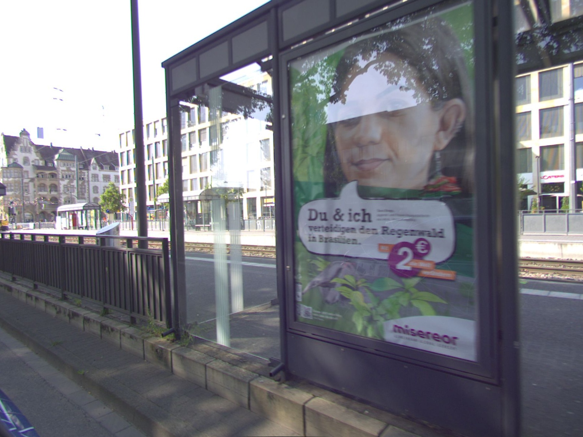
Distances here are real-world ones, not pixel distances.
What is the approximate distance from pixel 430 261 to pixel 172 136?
8597 mm

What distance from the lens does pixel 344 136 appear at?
2.18 m

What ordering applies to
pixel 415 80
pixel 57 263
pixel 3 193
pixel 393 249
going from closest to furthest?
pixel 415 80 < pixel 57 263 < pixel 393 249 < pixel 3 193

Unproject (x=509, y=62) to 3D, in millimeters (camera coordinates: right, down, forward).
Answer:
(953, -663, 1604)

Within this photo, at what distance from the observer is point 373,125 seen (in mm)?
2104

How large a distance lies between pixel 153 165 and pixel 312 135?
69133mm

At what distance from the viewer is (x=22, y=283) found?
6870 millimetres

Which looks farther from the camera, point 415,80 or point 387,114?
point 387,114

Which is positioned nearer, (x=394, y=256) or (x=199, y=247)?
(x=394, y=256)

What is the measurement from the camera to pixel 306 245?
1587 cm

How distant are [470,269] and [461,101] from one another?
8503 millimetres

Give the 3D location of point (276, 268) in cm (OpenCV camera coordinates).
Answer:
(-30, 96, 720)

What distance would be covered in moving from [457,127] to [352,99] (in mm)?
619

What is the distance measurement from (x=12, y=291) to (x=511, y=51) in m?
8.09

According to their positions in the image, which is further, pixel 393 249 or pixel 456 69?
pixel 393 249

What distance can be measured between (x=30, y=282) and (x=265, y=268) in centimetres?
411

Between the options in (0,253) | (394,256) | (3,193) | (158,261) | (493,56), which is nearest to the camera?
(493,56)

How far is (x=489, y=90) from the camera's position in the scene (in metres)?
1.71

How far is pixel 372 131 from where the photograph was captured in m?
2.12

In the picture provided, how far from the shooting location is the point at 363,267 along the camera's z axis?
21.9 feet

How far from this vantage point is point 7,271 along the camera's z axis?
23.6ft

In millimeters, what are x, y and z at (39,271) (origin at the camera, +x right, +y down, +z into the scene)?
(-4145, 846, 5911)

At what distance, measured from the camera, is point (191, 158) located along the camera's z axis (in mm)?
59161
